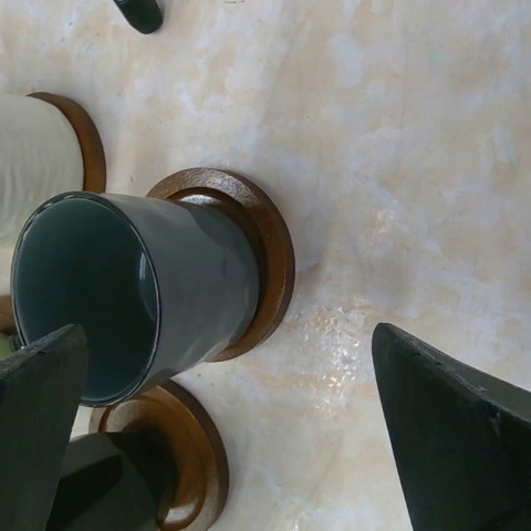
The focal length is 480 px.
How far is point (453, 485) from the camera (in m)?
0.096
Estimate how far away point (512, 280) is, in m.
0.202
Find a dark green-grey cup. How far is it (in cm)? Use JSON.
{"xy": [125, 279], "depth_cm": 26.9}
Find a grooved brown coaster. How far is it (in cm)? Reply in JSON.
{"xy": [164, 412], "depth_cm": 29.7}
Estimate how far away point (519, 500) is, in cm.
7.4
